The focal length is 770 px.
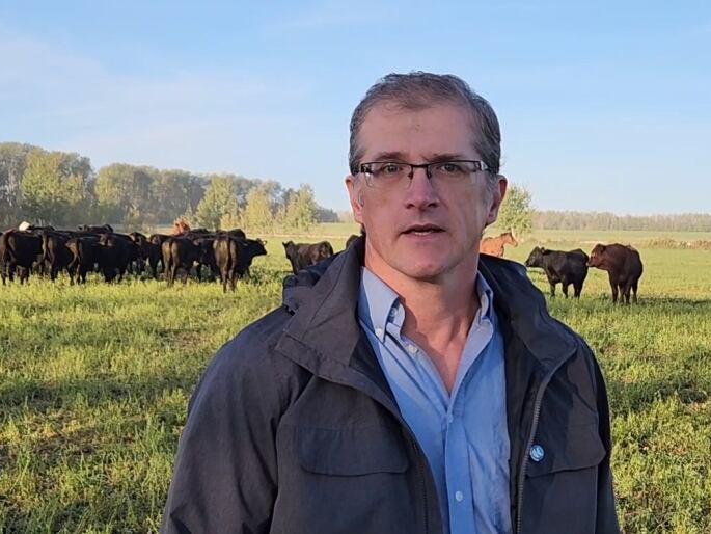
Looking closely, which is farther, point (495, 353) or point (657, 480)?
point (657, 480)

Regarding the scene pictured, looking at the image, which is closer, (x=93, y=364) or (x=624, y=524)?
(x=624, y=524)

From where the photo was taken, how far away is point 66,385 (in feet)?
26.7

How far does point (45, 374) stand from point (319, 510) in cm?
783

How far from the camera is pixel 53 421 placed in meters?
6.98

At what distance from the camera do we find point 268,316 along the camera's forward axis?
196 centimetres

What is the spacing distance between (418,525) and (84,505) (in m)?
3.89

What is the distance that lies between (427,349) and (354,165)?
524 millimetres

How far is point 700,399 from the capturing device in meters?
8.35

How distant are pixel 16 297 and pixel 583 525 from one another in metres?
16.2

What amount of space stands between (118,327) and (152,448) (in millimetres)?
6640

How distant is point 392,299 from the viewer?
1.98 m

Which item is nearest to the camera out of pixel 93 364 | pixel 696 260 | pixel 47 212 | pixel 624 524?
pixel 624 524

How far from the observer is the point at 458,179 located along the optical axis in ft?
6.53

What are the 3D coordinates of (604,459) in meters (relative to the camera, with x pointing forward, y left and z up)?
(2.17, -0.70, -0.54)

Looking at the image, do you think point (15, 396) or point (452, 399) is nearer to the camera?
point (452, 399)

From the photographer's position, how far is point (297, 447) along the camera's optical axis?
1729 mm

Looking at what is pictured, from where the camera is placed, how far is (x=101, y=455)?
5956mm

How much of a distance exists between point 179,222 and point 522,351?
3521 cm

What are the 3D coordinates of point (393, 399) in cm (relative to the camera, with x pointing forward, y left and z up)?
(183, -9, -31)

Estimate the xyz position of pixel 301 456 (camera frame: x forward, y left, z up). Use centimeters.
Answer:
(173, 12, -42)

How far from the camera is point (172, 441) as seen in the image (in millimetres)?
6361

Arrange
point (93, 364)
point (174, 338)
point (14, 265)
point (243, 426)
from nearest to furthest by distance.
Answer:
point (243, 426), point (93, 364), point (174, 338), point (14, 265)
